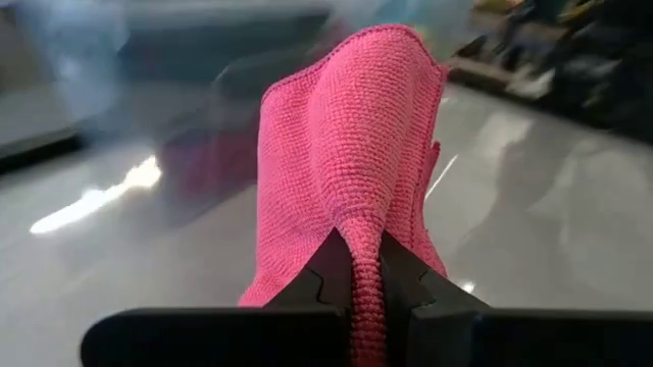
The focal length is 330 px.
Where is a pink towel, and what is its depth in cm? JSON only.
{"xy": [348, 154], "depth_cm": 9.6}
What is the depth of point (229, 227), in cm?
25.3
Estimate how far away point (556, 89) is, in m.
0.510
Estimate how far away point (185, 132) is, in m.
0.217
